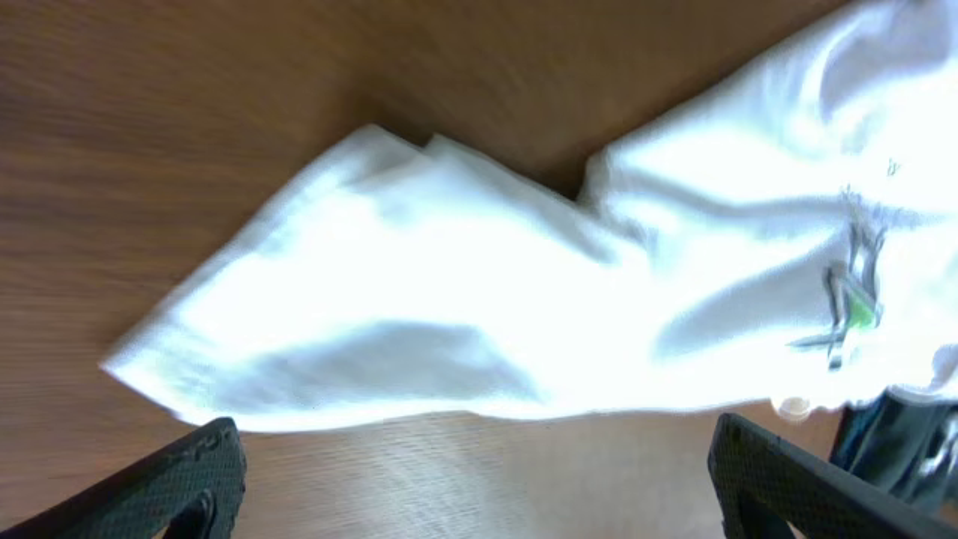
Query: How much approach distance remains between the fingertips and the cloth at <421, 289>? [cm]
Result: 8.9 cm or so.
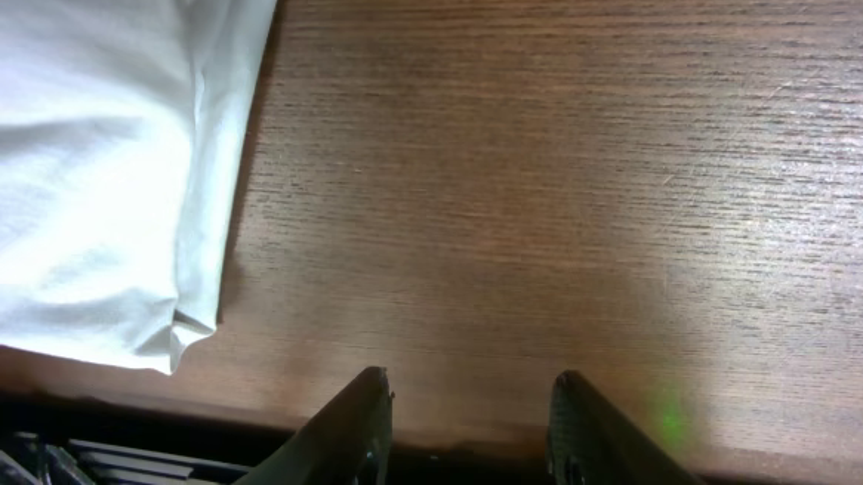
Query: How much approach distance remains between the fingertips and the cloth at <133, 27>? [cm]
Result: 7.7 cm or so.
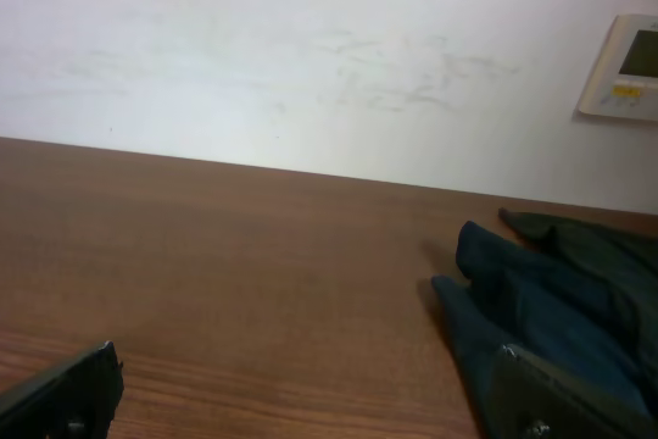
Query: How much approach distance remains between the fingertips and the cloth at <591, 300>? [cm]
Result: 19.5 cm or so.
